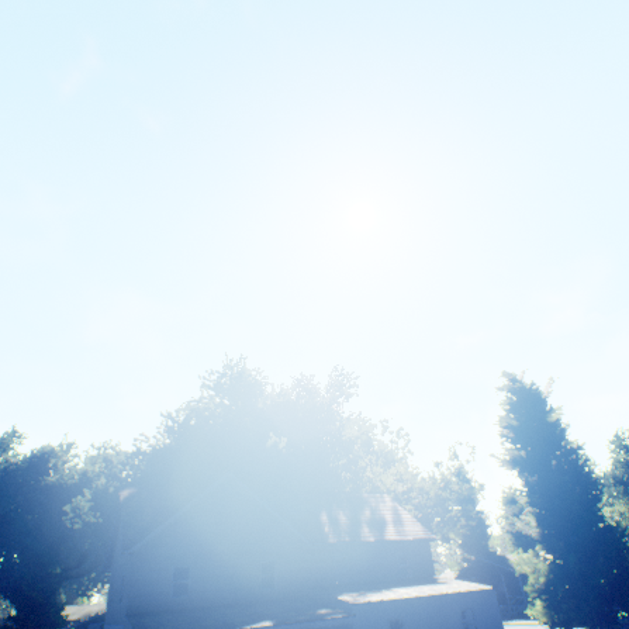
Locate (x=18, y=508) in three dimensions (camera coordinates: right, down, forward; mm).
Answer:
(-37893, 25581, 55655)

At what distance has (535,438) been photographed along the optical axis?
1036 inches

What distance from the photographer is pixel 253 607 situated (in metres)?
22.3

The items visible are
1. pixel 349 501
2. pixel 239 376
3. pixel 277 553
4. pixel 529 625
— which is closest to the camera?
pixel 277 553

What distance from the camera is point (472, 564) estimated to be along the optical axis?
5550cm

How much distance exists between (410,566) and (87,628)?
130 ft

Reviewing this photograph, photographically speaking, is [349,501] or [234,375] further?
[234,375]

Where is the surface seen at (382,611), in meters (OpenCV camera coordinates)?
(3.51, 15.62, 21.67)

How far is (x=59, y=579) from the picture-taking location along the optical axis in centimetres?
5842

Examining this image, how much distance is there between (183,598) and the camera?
22304 millimetres

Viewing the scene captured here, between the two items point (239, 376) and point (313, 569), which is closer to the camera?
point (313, 569)

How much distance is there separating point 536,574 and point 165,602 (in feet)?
67.2

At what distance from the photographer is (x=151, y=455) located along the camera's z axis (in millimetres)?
42496

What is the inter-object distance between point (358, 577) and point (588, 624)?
43.2 ft

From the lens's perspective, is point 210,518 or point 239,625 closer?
point 239,625

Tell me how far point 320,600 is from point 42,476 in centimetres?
4972

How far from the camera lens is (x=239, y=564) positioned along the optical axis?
24.4 meters

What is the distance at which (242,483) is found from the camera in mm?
26749

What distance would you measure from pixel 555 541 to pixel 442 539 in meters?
16.3

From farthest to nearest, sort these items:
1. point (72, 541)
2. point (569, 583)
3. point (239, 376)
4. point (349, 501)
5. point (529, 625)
1. point (72, 541)
2. point (239, 376)
3. point (529, 625)
4. point (349, 501)
5. point (569, 583)

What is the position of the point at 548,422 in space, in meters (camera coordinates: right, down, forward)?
(14.28, 6.95, 26.72)

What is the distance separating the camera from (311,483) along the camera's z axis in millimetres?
40681

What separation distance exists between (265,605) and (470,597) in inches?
470
